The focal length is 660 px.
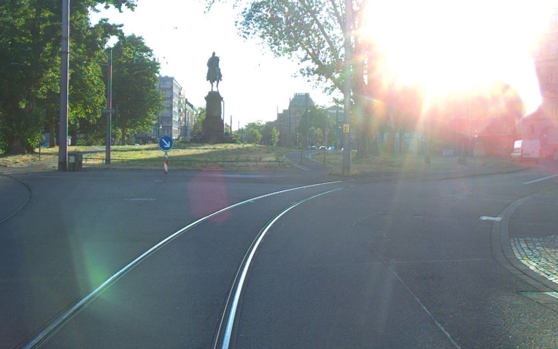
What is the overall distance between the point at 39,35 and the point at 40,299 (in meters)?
41.3

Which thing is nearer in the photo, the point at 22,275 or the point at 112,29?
the point at 22,275

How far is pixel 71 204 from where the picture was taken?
15.9m

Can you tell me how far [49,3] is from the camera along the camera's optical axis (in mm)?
43617

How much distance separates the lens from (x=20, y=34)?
1649 inches

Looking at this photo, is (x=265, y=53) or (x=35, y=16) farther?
(x=35, y=16)

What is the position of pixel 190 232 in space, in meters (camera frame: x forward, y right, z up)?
(11.57, -1.55, -0.96)

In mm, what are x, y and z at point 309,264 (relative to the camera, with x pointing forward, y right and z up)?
(8716, 396, -1126)

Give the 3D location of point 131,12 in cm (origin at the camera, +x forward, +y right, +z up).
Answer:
(5178, -1178, 1226)

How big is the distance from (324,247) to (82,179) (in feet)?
61.3

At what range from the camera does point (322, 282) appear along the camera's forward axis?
752 centimetres

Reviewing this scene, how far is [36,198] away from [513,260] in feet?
42.8

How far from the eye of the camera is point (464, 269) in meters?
8.58

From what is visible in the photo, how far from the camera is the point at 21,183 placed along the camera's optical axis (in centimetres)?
2432

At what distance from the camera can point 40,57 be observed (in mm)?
44561

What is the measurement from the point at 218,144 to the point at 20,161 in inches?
1312

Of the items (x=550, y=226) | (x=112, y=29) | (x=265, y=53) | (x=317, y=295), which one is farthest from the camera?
(x=112, y=29)

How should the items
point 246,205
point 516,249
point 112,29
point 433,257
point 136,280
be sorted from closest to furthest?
point 136,280 → point 433,257 → point 516,249 → point 246,205 → point 112,29

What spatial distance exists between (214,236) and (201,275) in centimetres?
324

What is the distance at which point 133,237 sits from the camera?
1078cm

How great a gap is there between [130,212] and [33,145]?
112 feet

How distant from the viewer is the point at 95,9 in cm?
4377

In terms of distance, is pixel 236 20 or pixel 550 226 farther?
pixel 236 20
